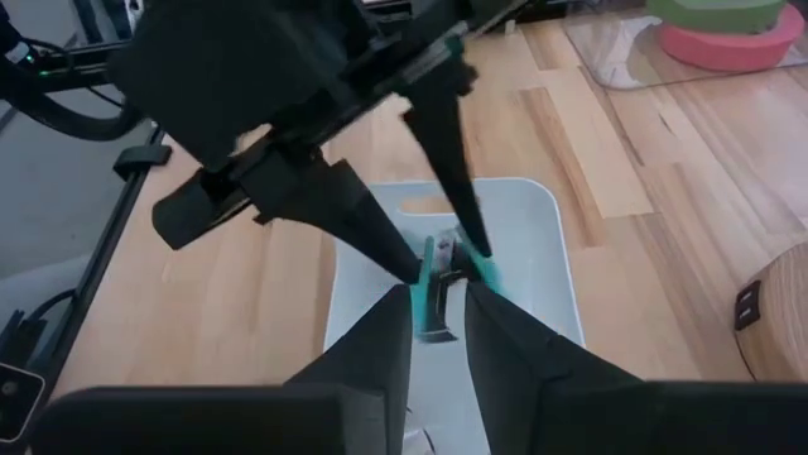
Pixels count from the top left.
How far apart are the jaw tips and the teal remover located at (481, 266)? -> 8.4 cm away.
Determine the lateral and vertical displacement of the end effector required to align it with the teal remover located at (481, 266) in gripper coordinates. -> Shift 2.7 cm right and 2.6 cm down.
